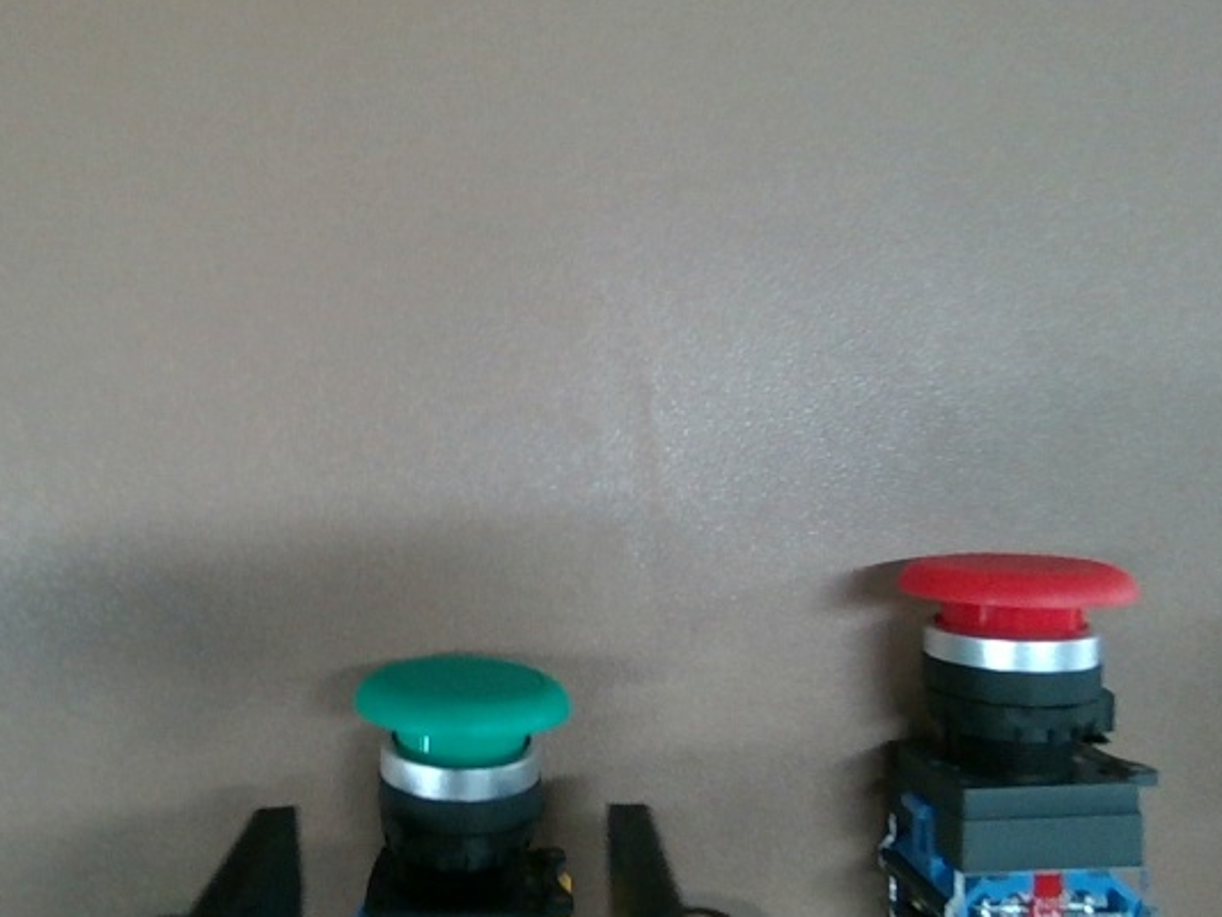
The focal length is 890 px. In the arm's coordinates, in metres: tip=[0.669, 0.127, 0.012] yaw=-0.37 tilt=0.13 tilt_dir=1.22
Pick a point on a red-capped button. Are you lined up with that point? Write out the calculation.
Red-capped button: pixel (1016, 583)
Going straight down, the gripper lands at: (451, 846)
Offset right in the image ≈ 0.102 m
Offset up in the image ≈ 0.048 m
Image right, in the arm's axes = (cos(yaw), sin(yaw)) = (cos(-0.37), sin(-0.37)) = (0.932, -0.362)
Image up, in the arm's axes = (-sin(yaw), cos(yaw)) = (0.362, 0.932)
Move = offset right × image right + offset up × image up = 0.102 × (0.932, -0.362) + 0.048 × (0.362, 0.932) = (0.112, 0.008) m
Goal = tip + move = (0.669, 0.127) + (0.112, 0.008) = (0.781, 0.135) m
Distance to move = √(0.112² + 0.008²) = 0.112 m
Lined up (within 0.02 m)? 0.112 ≥ 0.02, so no
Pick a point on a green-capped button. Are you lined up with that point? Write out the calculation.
Green-capped button: pixel (459, 698)
Going straight down, the gripper lands at: (451, 846)
Offset right in the image ≈ 0.003 m
Offset up in the image ≈ 0.029 m
Image right, in the arm's axes = (cos(yaw), sin(yaw)) = (cos(-0.37), sin(-0.37)) = (0.932, -0.362)
Image up, in the arm's axes = (-sin(yaw), cos(yaw)) = (0.362, 0.932)
Move = offset right × image right + offset up × image up = 0.003 × (0.932, -0.362) + 0.029 × (0.362, 0.932) = (0.013, 0.026) m
Goal = tip + move = (0.669, 0.127) + (0.013, 0.026) = (0.682, 0.153) m
Distance to move = √(0.013² + 0.026²) = 0.029 m
Lined up (within 0.02 m)? 0.029 ≥ 0.02, so no
